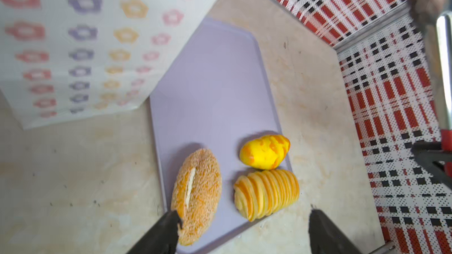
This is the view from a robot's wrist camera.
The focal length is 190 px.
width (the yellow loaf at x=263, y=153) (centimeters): 6
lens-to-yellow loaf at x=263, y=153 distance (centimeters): 34
